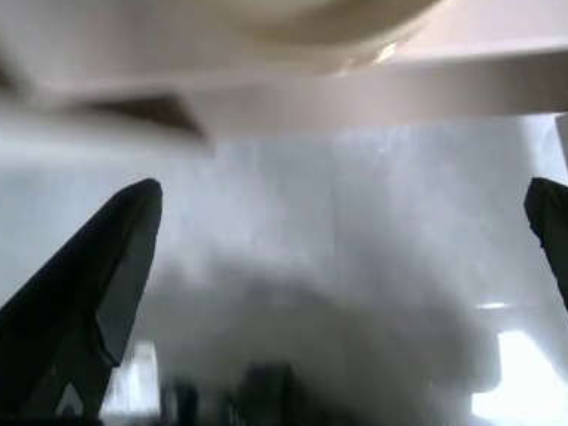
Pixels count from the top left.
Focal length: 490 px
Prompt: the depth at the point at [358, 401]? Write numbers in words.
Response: Sixty-eight centimetres

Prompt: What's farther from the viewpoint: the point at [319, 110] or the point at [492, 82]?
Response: The point at [319, 110]

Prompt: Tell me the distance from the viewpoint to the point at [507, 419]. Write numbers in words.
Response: Sixty-five centimetres

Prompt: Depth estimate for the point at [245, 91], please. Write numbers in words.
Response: Sixty-four centimetres

